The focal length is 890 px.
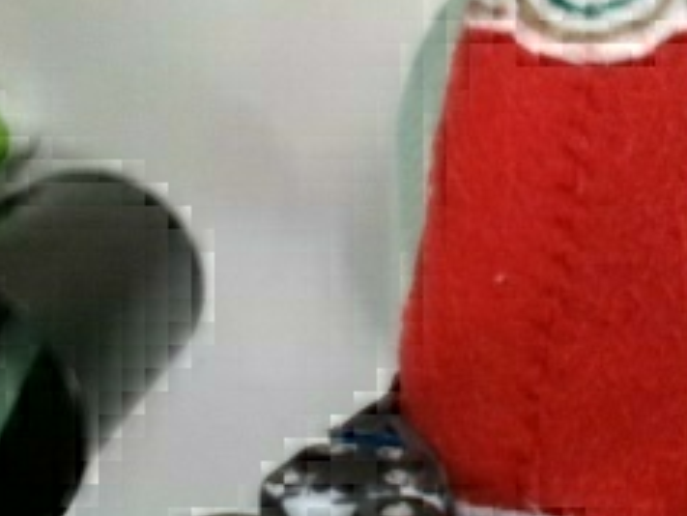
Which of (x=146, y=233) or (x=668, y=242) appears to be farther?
(x=146, y=233)

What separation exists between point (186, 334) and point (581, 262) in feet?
0.957

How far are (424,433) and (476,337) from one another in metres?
0.017

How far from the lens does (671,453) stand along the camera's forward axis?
0.133 m

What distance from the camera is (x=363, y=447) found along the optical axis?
5.18 inches

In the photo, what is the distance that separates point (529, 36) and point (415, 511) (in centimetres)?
7.4

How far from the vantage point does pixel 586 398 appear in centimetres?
13.3

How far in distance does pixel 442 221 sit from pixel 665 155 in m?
0.035

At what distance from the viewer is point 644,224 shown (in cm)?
13.4

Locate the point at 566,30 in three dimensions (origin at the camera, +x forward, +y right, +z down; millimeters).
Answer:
(137, 34, -35)

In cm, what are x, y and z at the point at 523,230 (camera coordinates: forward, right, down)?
(13.5, 2.7, -0.4)

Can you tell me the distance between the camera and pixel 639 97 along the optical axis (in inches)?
5.31

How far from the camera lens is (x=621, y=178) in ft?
0.440

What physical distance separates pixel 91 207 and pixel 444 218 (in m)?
0.258

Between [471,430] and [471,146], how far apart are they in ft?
0.143

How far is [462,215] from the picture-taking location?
0.450 ft

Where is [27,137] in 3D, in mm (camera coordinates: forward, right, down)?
(403, -140, -53)

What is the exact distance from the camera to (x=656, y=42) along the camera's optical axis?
0.135 meters

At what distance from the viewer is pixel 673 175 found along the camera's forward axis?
0.134 m

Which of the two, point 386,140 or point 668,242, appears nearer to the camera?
point 668,242

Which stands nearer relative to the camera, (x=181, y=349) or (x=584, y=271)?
(x=584, y=271)
